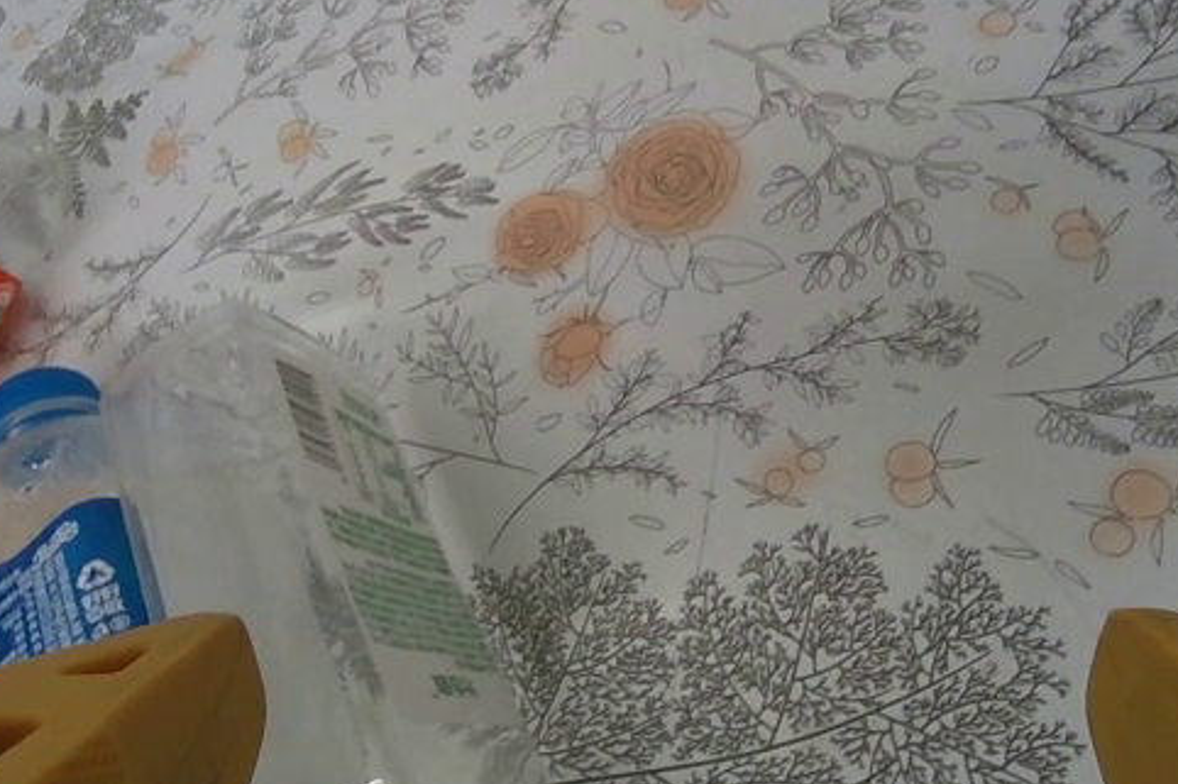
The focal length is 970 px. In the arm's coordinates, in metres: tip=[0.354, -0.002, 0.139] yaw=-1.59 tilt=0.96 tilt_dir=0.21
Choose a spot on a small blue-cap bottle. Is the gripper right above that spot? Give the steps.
Small blue-cap bottle: at (45, 558)
Going straight down, the gripper lands at: (862, 729)
Gap right in the picture ≈ -0.170 m
Gap up in the picture ≈ 0.035 m
Picture right, in the arm's axes = (cos(yaw), sin(yaw)) = (cos(-1.59), sin(-1.59)) = (-0.019, -1.000)
Picture up, in the arm's axes = (-sin(yaw), cos(yaw)) = (1.000, -0.019)
Move = gap right × picture right + gap up × picture up = -0.170 × (-0.019, -1.000) + 0.035 × (1.000, -0.019) = (0.038, 0.169) m
Target = tip + move = (0.354, -0.002) + (0.038, 0.169) = (0.392, 0.167) m
Distance to move = √(0.038² + 0.169²) = 0.173 m
Lined up (within 0.02 m)? 0.173 ≥ 0.02, so no
